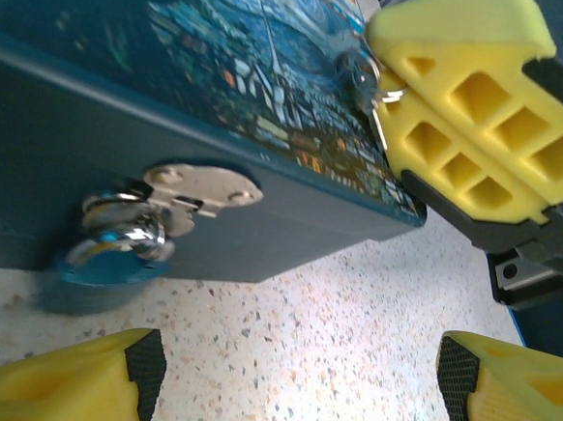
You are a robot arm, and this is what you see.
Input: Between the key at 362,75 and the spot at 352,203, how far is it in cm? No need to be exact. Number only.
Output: 3
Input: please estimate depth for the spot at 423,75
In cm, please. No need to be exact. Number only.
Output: 9
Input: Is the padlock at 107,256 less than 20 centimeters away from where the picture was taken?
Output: yep
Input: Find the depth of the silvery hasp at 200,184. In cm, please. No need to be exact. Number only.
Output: 7
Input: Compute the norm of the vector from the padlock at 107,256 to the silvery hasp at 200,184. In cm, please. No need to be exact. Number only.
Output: 3
